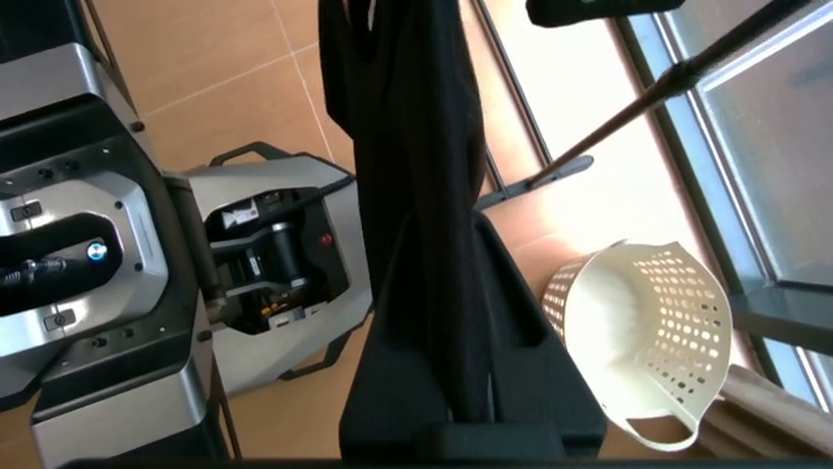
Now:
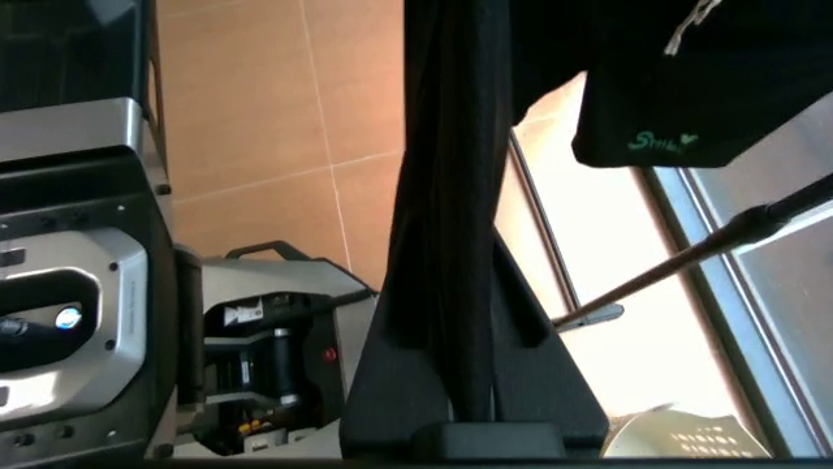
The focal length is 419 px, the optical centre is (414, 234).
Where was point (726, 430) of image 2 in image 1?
[674, 253]
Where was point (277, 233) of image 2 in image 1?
[253, 134]
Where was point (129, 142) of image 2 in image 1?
[92, 89]
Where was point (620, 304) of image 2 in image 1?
[589, 154]
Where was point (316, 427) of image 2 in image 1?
[327, 301]
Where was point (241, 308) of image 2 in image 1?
[237, 211]
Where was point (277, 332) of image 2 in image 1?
[275, 227]
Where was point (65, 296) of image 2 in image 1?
[87, 234]
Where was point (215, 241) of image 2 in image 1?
[194, 151]
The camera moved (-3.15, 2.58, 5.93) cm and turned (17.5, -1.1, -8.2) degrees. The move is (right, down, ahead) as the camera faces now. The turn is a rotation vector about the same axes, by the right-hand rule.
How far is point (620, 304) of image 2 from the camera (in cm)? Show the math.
Match in image 1: (589, 154)
Lens distortion: small
Without the rotation = (589, 154) rotated by (-17.5, 1.1, 8.2) degrees = (599, 309)
Shift in x = 599 - 620 = -21 px
Pixels from centre = 599 - 414 = 185 px
Depth = (focal length × move right - pixels from centre × move ahead) / shift = (419 × (-3.15) - 185 × 5.93) / (-21) = (-1319.85 - 1097.05) / (-21) = -2416.9 / (-21) = 115.1 cm
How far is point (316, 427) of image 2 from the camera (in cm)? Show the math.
Match in image 1: (327, 301)
Lens distortion: small
Without the rotation = (327, 301) rotated by (-17.5, 1.1, 8.2) degrees = (308, 428)
Shift in x = 308 - 316 = -8 px, too small to triangulate
Depth ≈ 95.8 cm
